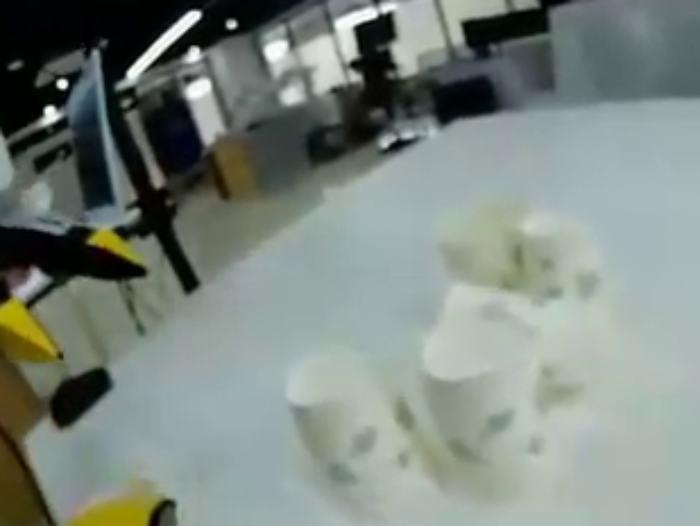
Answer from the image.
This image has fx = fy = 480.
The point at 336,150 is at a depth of 5.3m.
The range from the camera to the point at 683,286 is 0.3m.
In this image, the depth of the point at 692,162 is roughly 0.5m.
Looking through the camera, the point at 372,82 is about 5.0m away.
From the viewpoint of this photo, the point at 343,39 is 5.4m away.
